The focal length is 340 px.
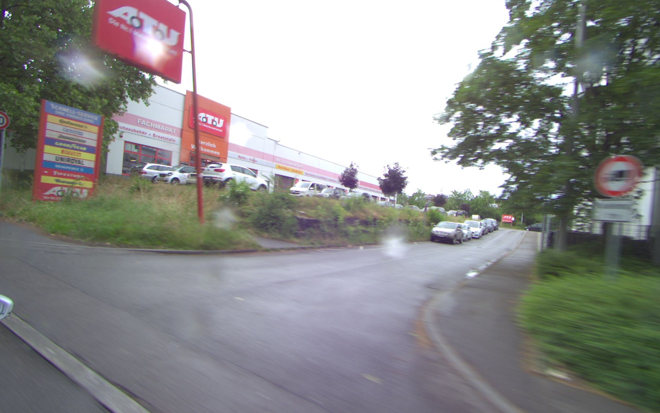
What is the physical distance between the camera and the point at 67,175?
41.6ft

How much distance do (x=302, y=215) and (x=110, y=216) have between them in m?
7.09

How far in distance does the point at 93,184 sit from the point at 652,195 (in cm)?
2409

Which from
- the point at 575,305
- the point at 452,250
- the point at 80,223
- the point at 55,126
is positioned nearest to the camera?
the point at 575,305

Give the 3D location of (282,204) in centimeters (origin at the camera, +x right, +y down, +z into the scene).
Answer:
(-213, -45, 1459)

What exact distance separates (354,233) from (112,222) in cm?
1011

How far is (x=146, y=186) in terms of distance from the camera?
1981 cm

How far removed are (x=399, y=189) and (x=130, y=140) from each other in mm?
22178

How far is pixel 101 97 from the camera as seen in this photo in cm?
1861

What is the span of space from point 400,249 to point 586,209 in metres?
8.49

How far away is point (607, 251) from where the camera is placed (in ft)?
33.7

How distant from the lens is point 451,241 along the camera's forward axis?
981 inches

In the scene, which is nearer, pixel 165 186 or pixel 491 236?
pixel 165 186

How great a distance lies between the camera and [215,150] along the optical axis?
32.9 meters

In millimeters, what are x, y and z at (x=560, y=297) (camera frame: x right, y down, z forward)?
(3171, 1084, 4695)

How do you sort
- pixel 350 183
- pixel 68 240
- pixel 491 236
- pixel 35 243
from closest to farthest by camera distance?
1. pixel 35 243
2. pixel 68 240
3. pixel 350 183
4. pixel 491 236

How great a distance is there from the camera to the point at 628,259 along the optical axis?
895 centimetres

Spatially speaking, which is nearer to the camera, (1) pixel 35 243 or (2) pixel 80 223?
(1) pixel 35 243

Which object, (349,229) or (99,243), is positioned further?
(349,229)

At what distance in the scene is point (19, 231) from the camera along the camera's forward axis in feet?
26.8

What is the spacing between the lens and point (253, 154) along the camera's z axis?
37582mm

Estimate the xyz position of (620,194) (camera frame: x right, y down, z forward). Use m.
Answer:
(4.17, -0.29, 4.90)

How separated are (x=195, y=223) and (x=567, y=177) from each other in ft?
35.1
